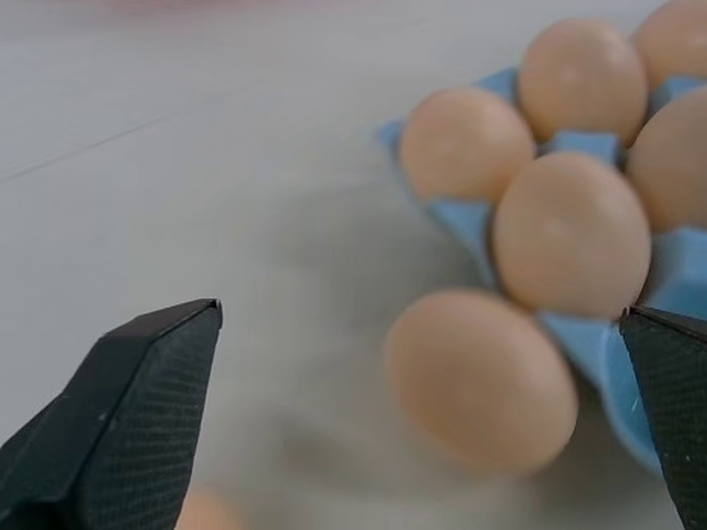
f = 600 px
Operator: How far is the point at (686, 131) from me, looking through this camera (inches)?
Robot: Close to 6.2 in.
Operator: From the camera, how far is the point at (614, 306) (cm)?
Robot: It's about 14.0 cm away.
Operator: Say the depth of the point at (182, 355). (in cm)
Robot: The depth is 8.5 cm.
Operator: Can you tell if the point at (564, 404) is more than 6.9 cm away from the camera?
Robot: yes
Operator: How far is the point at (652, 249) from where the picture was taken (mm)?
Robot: It's about 154 mm away.
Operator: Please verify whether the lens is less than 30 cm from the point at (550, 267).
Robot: yes
